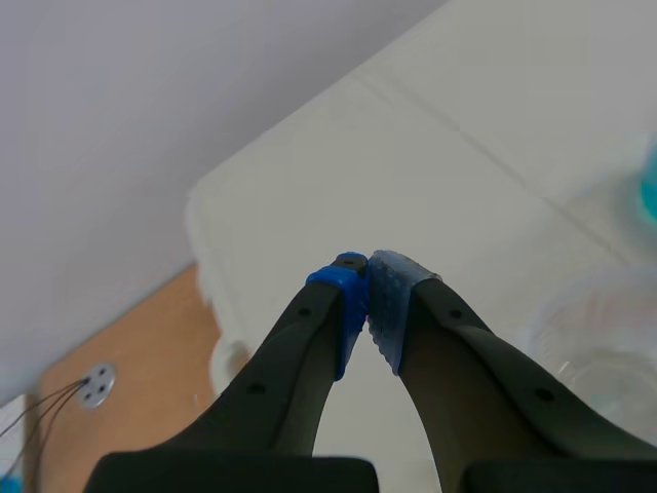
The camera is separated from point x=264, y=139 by 47.7 centimetres.
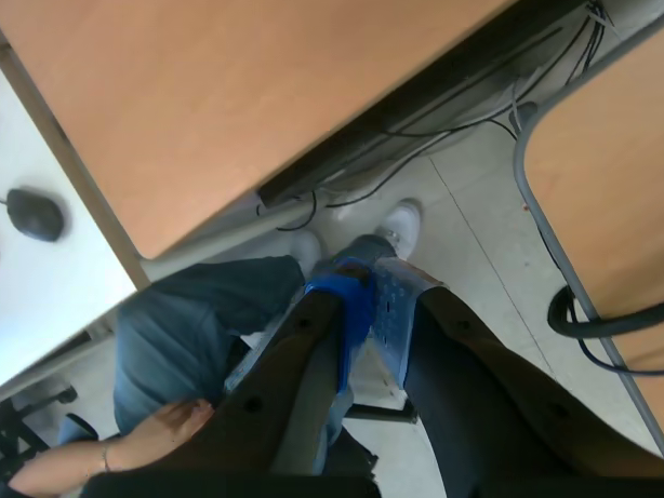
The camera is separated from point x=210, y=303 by 96.0 centimetres.
